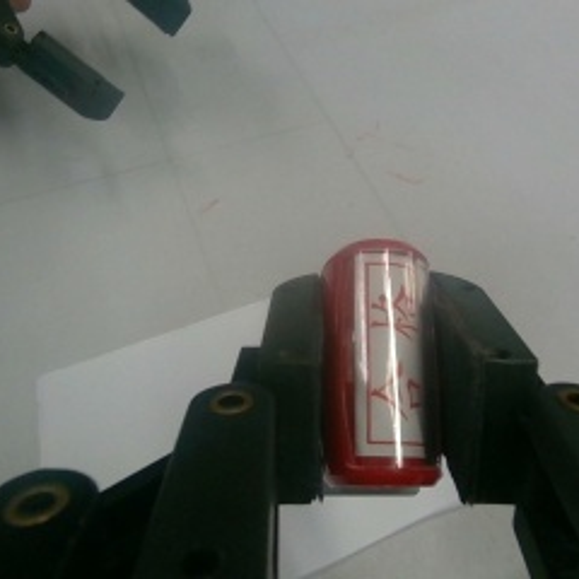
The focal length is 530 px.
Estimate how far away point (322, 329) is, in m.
0.09
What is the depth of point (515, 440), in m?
0.08
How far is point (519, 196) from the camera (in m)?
0.27
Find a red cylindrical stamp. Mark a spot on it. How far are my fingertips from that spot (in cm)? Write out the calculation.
Where the fingertips would meet: at (368, 329), depth ≈ 11.2 cm
Red cylindrical stamp: at (379, 358), depth ≈ 8.9 cm
Forward = object depth − fingertip depth = 8.9 − 11.2 = -2.3 cm
Right of the fingertips ≈ 0.0 cm
Down from the fingertips ≈ 0.3 cm
Distance = √(forward² + right² + down²) = √((-2.3)² + 0.0² + 0.3²) = 2.3 cm
